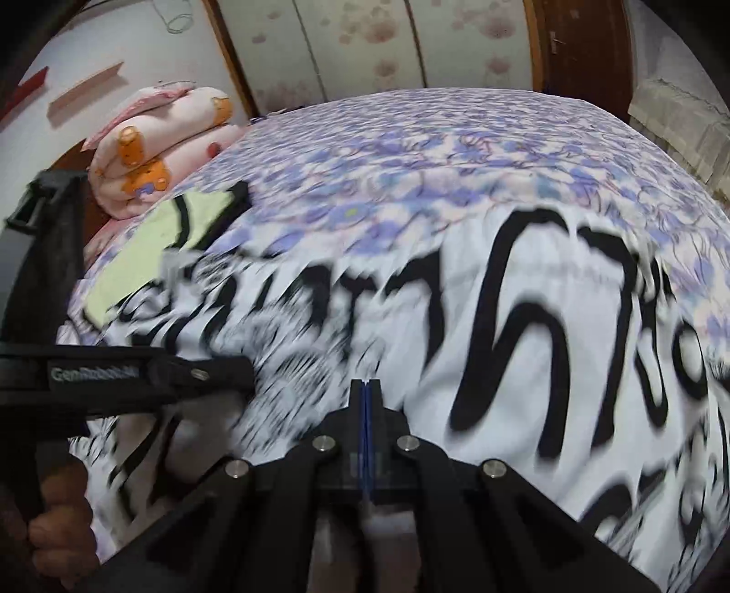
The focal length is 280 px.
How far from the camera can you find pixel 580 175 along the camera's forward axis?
25.4 centimetres

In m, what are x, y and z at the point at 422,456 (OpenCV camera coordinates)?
(0.016, 0.041, 0.072)

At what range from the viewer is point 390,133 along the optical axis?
0.467m

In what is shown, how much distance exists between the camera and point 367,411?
0.323 ft

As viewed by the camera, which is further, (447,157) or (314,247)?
(447,157)

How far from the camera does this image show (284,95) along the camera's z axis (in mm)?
1529

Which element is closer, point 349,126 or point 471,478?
point 471,478

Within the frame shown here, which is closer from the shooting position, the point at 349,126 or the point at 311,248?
the point at 311,248

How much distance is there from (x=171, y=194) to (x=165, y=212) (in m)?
0.305

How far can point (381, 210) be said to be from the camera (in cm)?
27.1

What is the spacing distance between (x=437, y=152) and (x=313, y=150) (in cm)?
26.6

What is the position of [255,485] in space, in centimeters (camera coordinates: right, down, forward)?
(-3.0, 4.7, 6.1)

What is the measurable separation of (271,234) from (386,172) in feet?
0.553

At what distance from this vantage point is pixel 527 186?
24.8 centimetres

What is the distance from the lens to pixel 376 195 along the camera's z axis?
0.293m

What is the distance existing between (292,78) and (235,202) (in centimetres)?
186.4

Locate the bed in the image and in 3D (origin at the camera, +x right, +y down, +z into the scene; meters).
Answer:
(456, 151), at (0.137, -0.243, 0.352)

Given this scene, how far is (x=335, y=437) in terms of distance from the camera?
3.31 inches
